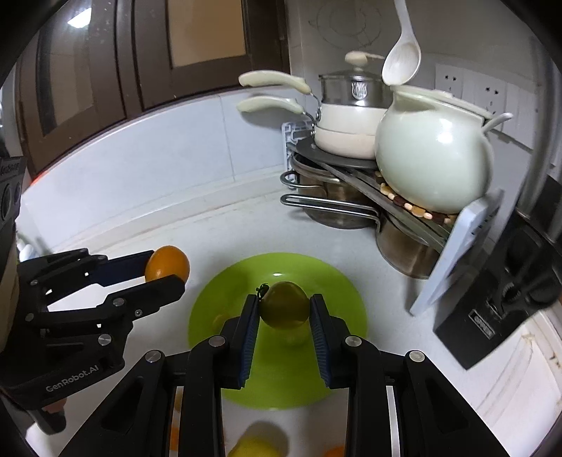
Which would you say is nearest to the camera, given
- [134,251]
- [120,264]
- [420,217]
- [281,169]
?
[120,264]

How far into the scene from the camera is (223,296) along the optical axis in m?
0.283

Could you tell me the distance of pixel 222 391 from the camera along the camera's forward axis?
0.180m

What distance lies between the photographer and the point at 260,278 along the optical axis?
308 mm

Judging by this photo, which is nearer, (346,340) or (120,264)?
(346,340)

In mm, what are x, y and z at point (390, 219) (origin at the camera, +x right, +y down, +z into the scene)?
(152, -32, 282)

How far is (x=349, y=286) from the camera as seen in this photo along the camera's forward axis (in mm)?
270

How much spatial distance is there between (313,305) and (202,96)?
0.479 meters

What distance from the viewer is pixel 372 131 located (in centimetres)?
27.3

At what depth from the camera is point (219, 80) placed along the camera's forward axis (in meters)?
0.370

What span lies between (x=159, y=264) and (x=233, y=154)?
37.3cm

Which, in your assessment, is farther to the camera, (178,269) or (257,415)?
(257,415)

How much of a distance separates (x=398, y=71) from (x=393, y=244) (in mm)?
263

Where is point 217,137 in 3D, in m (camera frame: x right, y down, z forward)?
(-0.138, -0.217, 0.399)

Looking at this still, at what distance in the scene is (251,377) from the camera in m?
0.199

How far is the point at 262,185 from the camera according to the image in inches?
19.44

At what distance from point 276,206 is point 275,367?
33.6 centimetres

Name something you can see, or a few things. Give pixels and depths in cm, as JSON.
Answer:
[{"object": "dull green fruit", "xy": [285, 309], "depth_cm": 10.9}]
